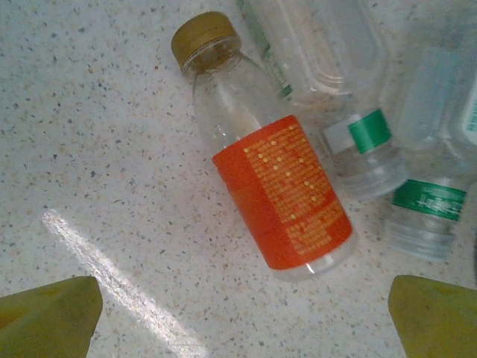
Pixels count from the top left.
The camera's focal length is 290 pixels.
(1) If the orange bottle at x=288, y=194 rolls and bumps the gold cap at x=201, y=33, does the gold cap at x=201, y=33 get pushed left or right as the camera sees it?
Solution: left
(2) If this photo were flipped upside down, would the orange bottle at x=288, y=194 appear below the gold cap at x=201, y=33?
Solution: no
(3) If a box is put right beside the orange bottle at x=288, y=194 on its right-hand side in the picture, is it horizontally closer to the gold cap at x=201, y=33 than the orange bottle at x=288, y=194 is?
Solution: no
